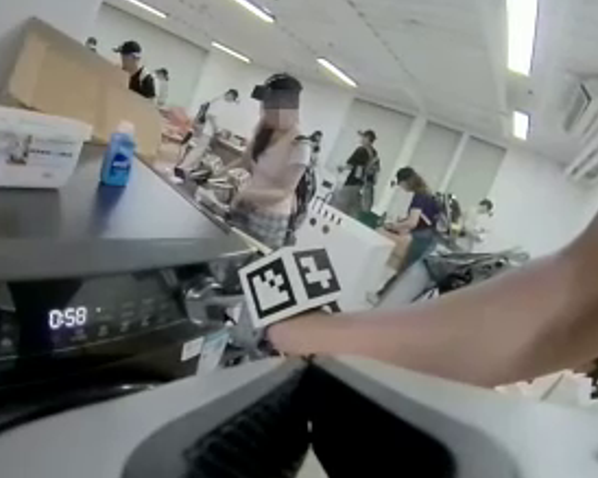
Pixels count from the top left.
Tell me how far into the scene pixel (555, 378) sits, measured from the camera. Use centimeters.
around 181.9 cm
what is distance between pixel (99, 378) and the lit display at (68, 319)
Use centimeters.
around 11.1 cm
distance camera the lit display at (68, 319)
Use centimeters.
around 30.3 cm
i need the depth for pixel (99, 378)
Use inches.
around 14.4 in
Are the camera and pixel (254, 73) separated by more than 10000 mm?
no
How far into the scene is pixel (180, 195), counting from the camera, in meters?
around 0.634 m
